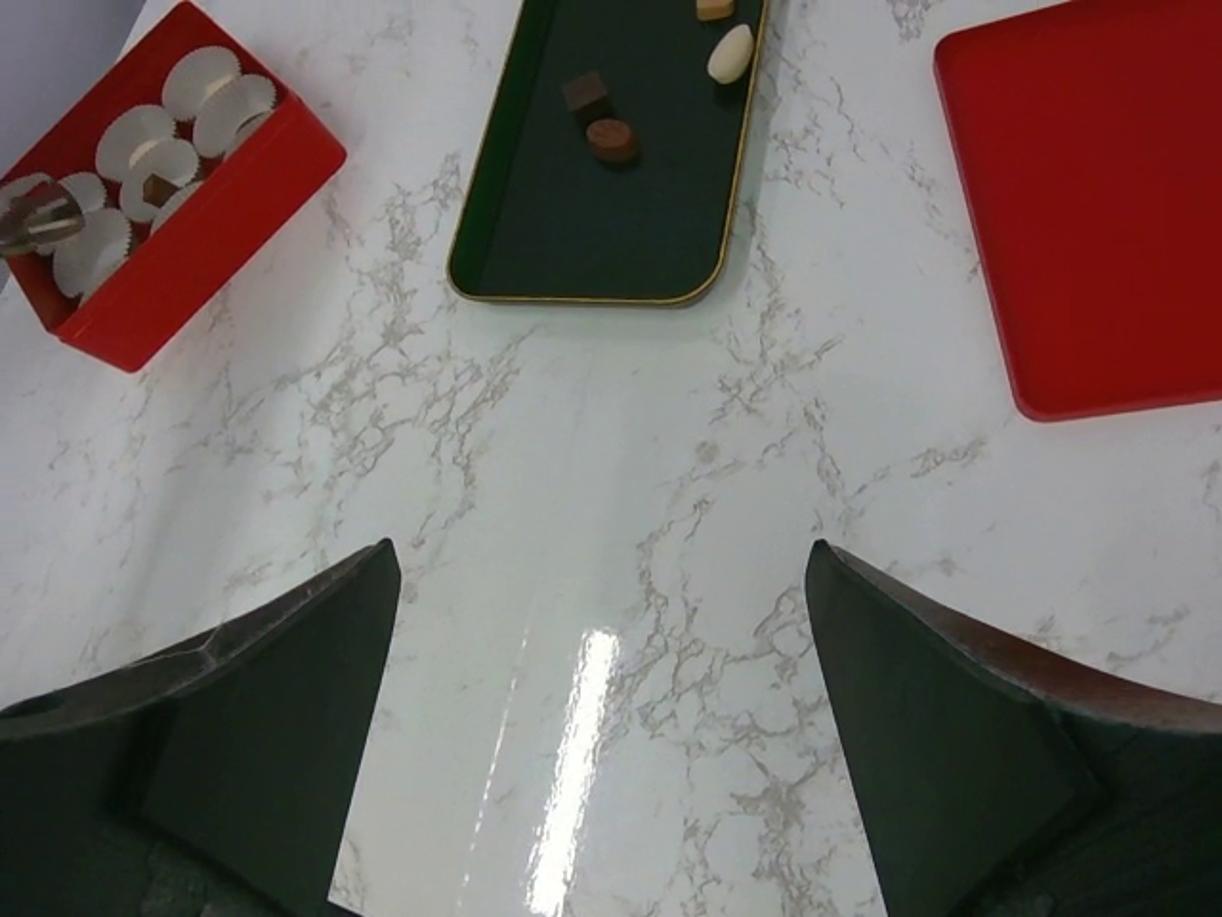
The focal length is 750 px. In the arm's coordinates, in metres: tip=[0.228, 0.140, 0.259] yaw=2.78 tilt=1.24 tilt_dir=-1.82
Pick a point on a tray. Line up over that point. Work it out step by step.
Tray: pixel (558, 228)
Spot straight below the gripper: (760, 668)
Gap right in the picture ≈ -0.108 m
Gap up in the picture ≈ 0.284 m
Picture right, in the arm's axes = (cos(yaw), sin(yaw)) = (cos(2.78), sin(2.78)) = (-0.935, 0.354)
Picture up, in the arm's axes = (-sin(yaw), cos(yaw)) = (-0.354, -0.935)
Move = gap right × picture right + gap up × picture up = -0.108 × (-0.935, 0.354) + 0.284 × (-0.354, -0.935) = (0.000, -0.304) m
Target = tip + move = (0.228, 0.140) + (0.000, -0.304) = (0.228, -0.164) m
Length of the move = √(0.000² + (-0.304)²) = 0.304 m
Lined up before the move (within 0.02 m)? 0.304 ≥ 0.02, so no
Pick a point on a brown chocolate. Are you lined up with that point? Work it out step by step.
Brown chocolate: pixel (613, 142)
Spot straight below the gripper: (760, 668)
Gap right in the picture ≈ -0.063 m
Gap up in the picture ≈ 0.329 m
Picture right, in the arm's axes = (cos(yaw), sin(yaw)) = (cos(2.78), sin(2.78)) = (-0.935, 0.354)
Picture up, in the arm's axes = (-sin(yaw), cos(yaw)) = (-0.354, -0.935)
Move = gap right × picture right + gap up × picture up = -0.063 × (-0.935, 0.354) + 0.329 × (-0.354, -0.935) = (-0.058, -0.330) m
Target = tip + move = (0.228, 0.140) + (-0.058, -0.330) = (0.170, -0.190) m
Length of the move = √((-0.058)² + (-0.330)²) = 0.335 m
Lined up (within 0.02 m)? 0.335 ≥ 0.02, so no
